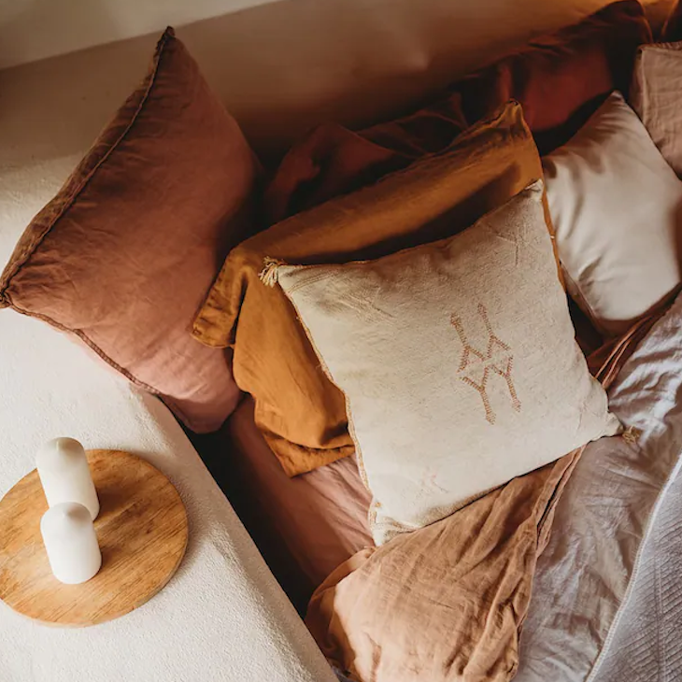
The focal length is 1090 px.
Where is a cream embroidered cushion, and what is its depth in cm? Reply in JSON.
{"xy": [451, 363], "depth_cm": 170.9}
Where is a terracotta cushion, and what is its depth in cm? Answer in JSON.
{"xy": [146, 240], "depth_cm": 171.3}
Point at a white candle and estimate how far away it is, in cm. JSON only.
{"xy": [66, 475], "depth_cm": 157.9}
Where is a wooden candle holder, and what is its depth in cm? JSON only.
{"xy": [120, 539], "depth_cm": 166.2}
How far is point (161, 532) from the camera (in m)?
1.677
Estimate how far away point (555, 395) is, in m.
1.786
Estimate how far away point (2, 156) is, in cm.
187.0
